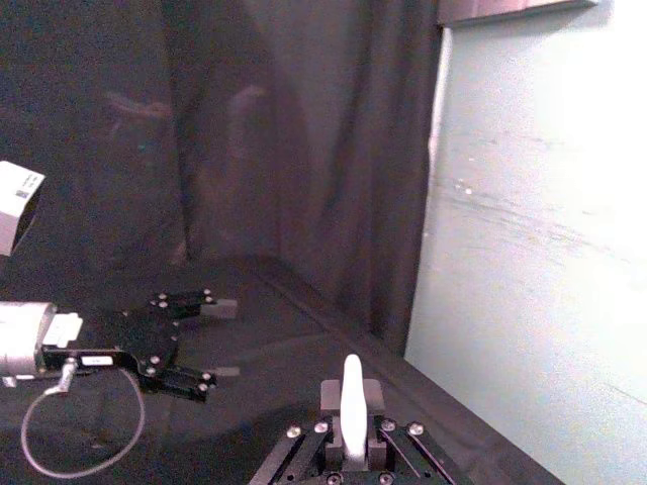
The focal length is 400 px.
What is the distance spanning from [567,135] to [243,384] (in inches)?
23.26

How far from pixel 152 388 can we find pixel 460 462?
290 millimetres

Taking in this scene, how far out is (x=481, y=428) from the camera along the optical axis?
1.369 ft

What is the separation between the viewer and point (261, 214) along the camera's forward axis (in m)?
0.83

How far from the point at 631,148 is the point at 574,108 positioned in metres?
0.10

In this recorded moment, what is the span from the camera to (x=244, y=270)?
2.571 feet

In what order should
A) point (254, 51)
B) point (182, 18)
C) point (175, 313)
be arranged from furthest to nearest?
point (254, 51)
point (182, 18)
point (175, 313)

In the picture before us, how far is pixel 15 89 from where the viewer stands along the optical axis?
0.59 meters

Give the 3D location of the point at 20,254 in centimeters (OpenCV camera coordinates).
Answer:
(-50.9, 1.8, 66.4)

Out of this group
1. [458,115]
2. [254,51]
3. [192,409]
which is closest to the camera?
[192,409]

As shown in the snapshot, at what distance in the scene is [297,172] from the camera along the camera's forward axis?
81.0 centimetres

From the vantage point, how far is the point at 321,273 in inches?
35.01

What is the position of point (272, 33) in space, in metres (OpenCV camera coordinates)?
(-0.090, -0.375, 0.708)

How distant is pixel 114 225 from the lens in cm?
71.3

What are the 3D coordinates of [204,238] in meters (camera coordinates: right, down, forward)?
(-0.238, -0.009, 0.802)

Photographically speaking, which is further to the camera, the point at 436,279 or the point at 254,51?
the point at 436,279

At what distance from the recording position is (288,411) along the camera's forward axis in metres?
0.43

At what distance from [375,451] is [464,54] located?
779 millimetres

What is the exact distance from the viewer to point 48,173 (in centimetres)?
64.2

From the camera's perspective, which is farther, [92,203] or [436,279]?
[436,279]

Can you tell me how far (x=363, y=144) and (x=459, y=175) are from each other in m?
0.20

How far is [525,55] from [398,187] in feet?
1.03

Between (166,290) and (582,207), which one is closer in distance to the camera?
(582,207)
